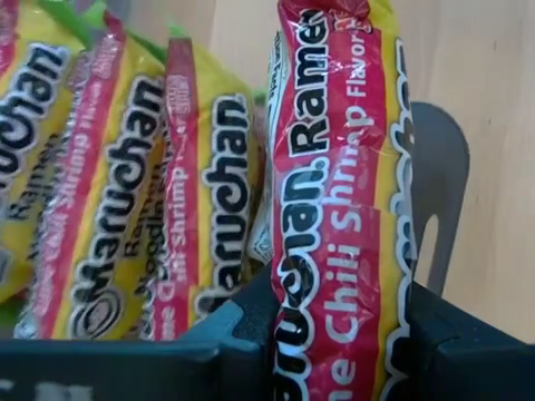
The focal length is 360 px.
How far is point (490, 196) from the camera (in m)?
0.21
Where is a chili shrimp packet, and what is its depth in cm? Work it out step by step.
Position in the image: (212, 168)
Opposite edges: (166, 188), (252, 195)
Apparent size = √((252 - 166)² + (195 - 188)²) = 86 px
Actual size ≈ 2.7 cm
Distance from the camera = focal length · actual size / apparent size = 360 · 2.7 / 86 = 11.3 cm
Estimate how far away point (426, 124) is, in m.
0.22
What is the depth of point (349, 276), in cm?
6.7
